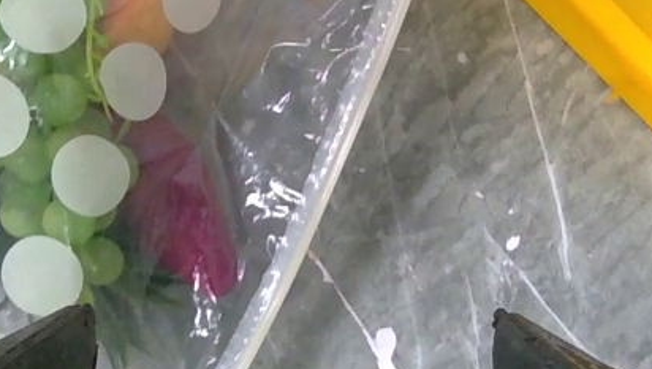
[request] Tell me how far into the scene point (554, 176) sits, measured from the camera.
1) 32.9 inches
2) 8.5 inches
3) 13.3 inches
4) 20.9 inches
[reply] 3
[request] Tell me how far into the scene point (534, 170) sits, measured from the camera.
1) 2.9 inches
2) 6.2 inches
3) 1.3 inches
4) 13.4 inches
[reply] 4
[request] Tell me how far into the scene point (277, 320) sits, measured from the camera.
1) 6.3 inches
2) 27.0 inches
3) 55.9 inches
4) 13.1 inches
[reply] 4
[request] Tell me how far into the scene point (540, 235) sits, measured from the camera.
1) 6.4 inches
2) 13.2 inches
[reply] 2
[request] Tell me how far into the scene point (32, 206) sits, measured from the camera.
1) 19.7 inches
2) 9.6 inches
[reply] 2
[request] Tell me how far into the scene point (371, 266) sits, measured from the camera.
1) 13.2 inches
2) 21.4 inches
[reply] 1
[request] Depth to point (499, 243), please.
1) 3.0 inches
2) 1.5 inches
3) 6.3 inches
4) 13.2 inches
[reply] 4
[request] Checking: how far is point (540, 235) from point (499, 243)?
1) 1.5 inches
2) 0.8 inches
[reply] 2
